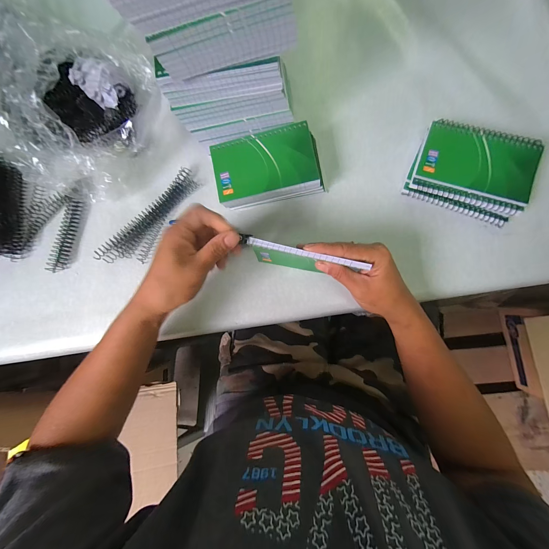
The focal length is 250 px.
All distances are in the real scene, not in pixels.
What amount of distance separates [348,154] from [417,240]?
0.500 ft

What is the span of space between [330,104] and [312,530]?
47.4 cm

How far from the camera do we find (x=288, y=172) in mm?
311

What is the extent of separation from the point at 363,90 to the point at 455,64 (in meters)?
0.129

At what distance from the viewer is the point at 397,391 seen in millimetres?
382

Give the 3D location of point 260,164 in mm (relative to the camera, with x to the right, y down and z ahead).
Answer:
(-18, -141, 315)

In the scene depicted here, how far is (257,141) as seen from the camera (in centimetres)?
31.7

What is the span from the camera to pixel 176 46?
0.727ft

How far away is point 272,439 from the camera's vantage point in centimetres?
25.5

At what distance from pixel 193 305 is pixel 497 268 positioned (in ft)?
1.283

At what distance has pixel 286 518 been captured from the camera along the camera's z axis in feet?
0.618

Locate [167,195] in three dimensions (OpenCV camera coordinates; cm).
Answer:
(-15.6, -11.4, 35.7)

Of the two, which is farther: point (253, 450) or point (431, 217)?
point (431, 217)

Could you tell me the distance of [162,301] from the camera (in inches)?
9.56

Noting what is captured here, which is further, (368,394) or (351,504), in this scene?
(368,394)

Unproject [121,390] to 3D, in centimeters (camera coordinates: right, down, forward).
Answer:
(-16.2, 12.3, 26.1)

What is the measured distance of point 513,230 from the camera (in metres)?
0.307

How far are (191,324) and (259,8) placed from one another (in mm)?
331

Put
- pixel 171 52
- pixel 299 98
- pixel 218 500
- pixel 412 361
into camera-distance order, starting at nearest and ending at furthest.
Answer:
pixel 218 500 < pixel 171 52 < pixel 412 361 < pixel 299 98

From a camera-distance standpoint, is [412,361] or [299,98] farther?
[299,98]

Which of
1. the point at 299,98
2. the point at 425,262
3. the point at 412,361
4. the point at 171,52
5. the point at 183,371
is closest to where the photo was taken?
the point at 171,52

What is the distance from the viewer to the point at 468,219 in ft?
1.029

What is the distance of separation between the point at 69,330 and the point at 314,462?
0.364m
